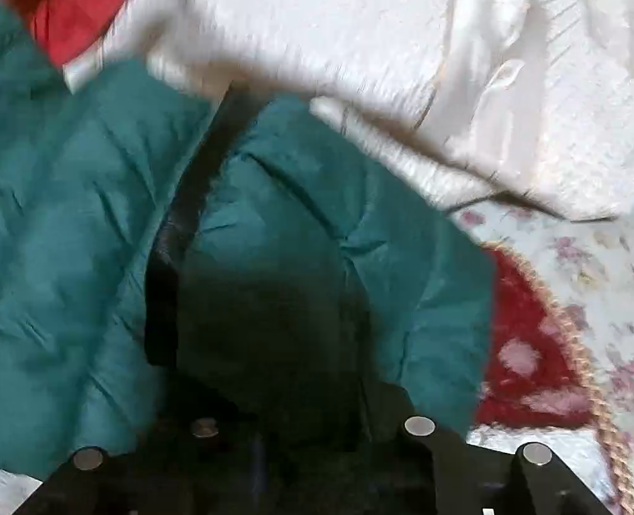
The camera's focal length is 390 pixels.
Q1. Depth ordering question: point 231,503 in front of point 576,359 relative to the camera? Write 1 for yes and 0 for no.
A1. 1

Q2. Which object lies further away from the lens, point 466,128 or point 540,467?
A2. I think point 466,128.

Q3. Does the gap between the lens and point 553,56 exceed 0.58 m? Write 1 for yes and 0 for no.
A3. 0

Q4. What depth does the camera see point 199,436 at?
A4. I'd estimate 0.076 m.

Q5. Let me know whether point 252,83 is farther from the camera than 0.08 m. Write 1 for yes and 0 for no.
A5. 1

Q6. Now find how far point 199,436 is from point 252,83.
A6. About 0.182 m apart.

